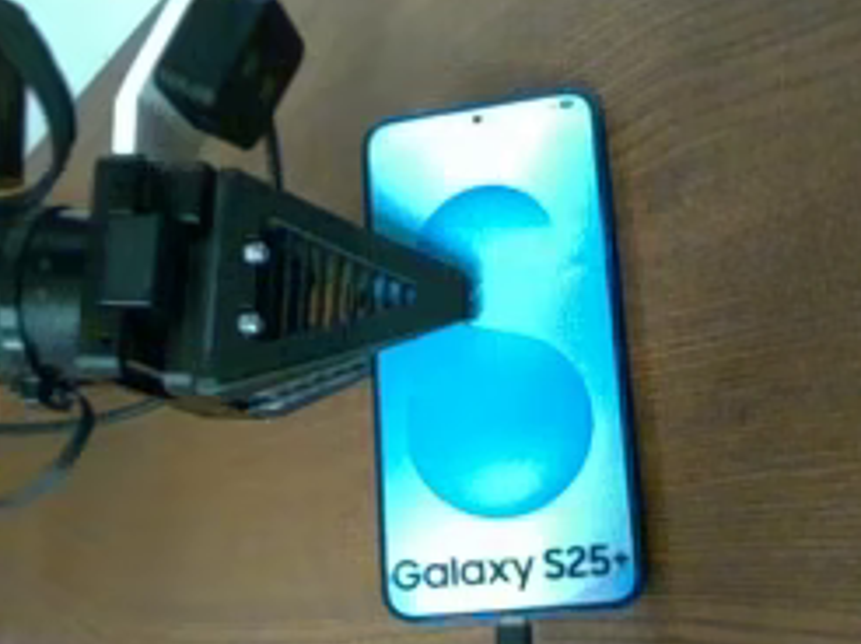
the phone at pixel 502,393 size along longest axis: 15.6 cm
